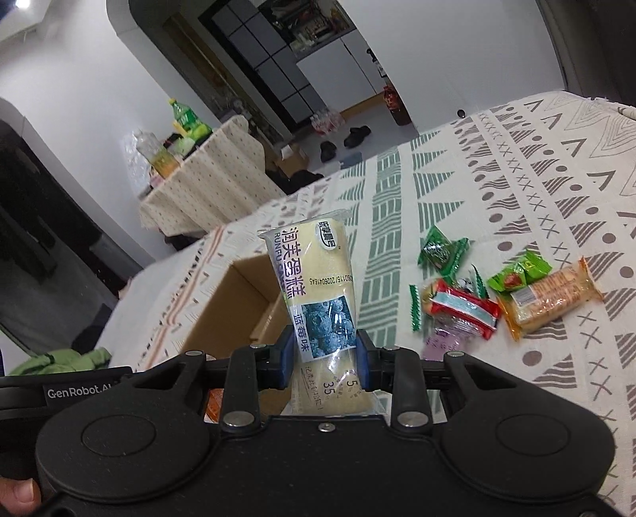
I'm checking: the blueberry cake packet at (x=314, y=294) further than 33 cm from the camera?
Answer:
No.
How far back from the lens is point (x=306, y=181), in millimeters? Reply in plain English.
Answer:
The range from the camera to point (x=306, y=181) is 1743 mm.
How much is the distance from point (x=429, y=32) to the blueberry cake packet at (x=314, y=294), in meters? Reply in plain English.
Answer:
The distance of point (x=429, y=32) from the blueberry cake packet at (x=314, y=294) is about 1.475 m.
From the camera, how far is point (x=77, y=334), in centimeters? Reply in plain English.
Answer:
Relative to the camera, point (x=77, y=334) sits at a depth of 192.7 cm.
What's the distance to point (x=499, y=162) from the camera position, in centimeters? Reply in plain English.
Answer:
The distance from the camera to point (x=499, y=162) is 38.0 cm.
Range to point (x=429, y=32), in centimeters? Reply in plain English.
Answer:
The distance between the lens and point (x=429, y=32) is 101.1 cm.
